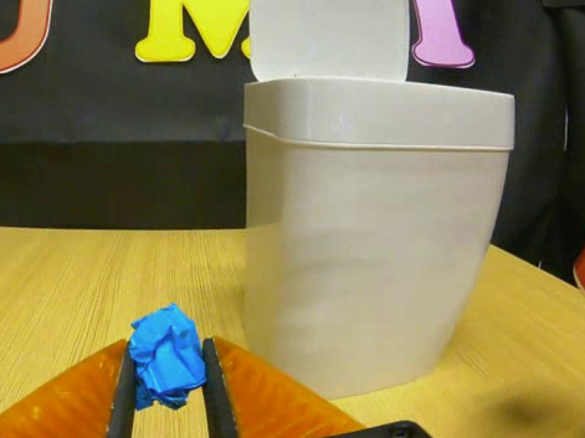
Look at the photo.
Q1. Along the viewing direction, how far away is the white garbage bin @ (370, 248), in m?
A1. 0.241 metres

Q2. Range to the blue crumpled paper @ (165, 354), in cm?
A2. 12.5 centimetres

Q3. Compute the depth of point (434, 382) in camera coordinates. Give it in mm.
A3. 320 millimetres

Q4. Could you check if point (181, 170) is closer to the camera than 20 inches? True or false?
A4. False

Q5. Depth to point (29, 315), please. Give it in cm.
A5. 33.6 centimetres

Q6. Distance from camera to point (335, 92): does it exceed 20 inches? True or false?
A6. False

